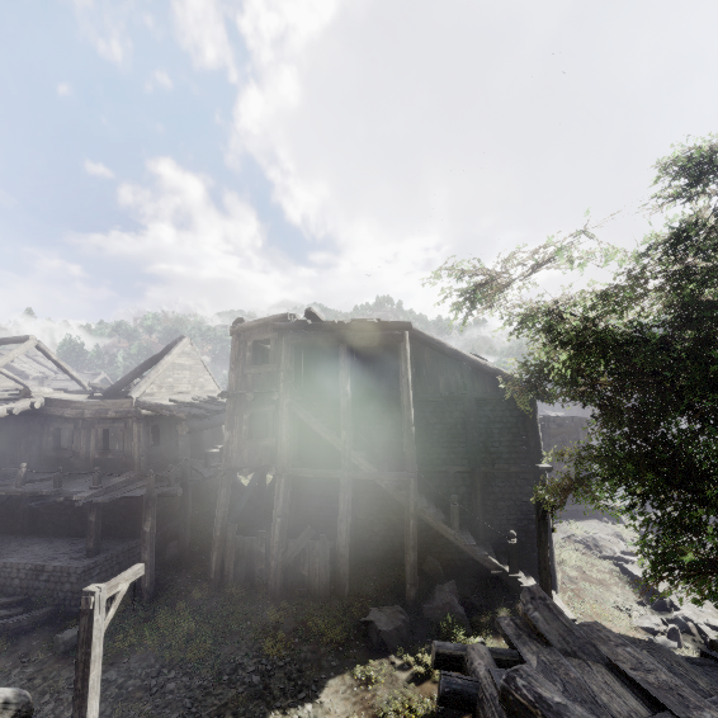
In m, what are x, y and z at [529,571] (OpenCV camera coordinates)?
(6.54, 8.20, 15.86)

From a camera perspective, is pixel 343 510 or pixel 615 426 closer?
pixel 615 426

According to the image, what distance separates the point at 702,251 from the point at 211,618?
52.7 ft

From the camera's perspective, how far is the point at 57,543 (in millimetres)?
15854

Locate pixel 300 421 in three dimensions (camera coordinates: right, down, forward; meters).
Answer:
(-2.50, 2.68, 17.13)

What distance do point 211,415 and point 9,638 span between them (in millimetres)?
9662

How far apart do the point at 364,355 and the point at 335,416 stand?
2881 mm

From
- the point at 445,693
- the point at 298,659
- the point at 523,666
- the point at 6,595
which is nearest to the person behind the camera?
the point at 523,666

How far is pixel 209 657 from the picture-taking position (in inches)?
459

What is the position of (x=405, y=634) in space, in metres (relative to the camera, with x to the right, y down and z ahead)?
(1.38, 8.33, 12.39)

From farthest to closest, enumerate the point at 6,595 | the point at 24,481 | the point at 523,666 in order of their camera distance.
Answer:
the point at 24,481 → the point at 6,595 → the point at 523,666

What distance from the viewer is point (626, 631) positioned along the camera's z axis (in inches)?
549

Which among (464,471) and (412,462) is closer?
(412,462)

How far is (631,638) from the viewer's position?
5611 mm

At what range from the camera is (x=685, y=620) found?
14.2 metres

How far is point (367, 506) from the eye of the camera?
16612mm

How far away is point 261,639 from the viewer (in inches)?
485

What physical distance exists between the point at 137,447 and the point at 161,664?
8102 millimetres

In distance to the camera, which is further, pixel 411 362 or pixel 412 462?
pixel 411 362

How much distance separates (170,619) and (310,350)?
34.4 feet

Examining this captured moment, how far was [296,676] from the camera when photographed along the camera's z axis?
1108cm

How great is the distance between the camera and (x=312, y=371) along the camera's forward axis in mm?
17637

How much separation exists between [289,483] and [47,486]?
907 cm
